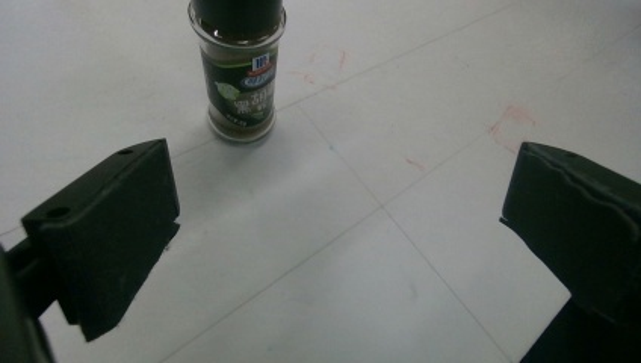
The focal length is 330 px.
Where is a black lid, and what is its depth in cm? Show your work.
Location: (236, 17)
Edge pixels: (197, 17), (280, 17)
Apparent size = 280 − 197 = 83 px
Real size ≈ 3.5 cm
Depth = focal length × real size / apparent size = 330 × 3.5 / 83 = 13.9 cm
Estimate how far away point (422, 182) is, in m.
0.211
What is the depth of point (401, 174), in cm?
21.1
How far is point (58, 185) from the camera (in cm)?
16.9
